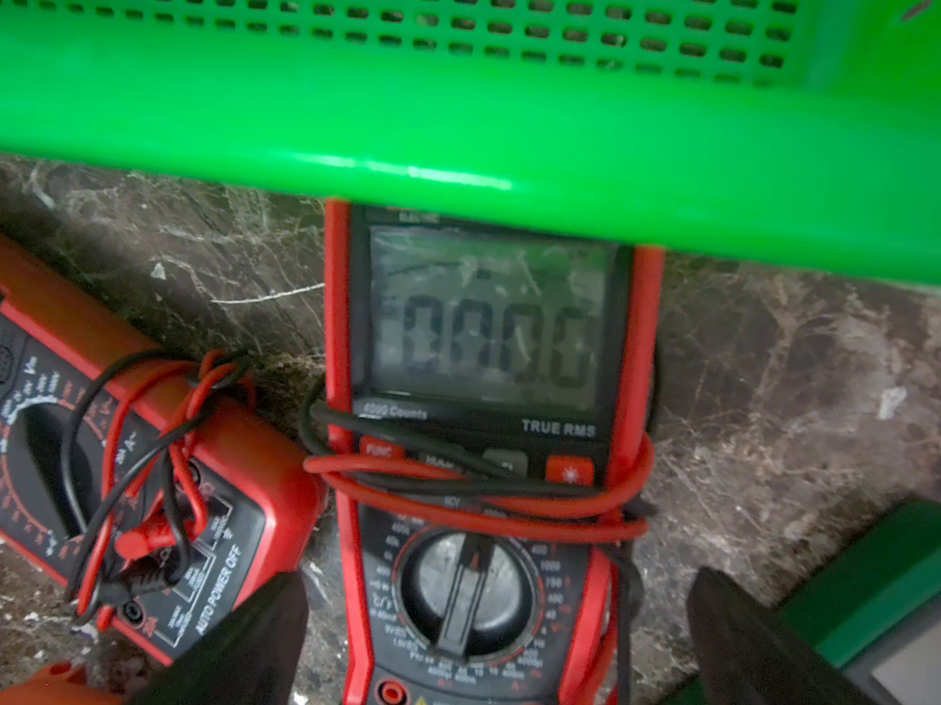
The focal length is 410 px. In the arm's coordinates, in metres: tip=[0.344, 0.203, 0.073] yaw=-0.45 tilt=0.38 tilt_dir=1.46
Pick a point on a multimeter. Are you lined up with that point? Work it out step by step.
Multimeter: pixel (18, 338)
Spot straight below the gripper: (501, 577)
Gap right in the image: about -0.168 m
Gap up in the image: about 0.053 m
Image right, in the arm's axes = (cos(yaw), sin(yaw)) = (cos(-0.45), sin(-0.45)) = (0.900, -0.435)
Image up, in the arm's axes = (-sin(yaw), cos(yaw)) = (0.435, 0.900)
Move = gap right * image right + gap up * image up = -0.168 * (0.900, -0.435) + 0.053 * (0.435, 0.900) = (-0.128, 0.121) m
Target = tip + move = (0.344, 0.203) + (-0.128, 0.121) = (0.216, 0.324) m
Length of the move = sqrt((-0.128)^2 + 0.121^2) = 0.176 m
Lined up (within 0.02 m)? 0.176 >= 0.02, so no
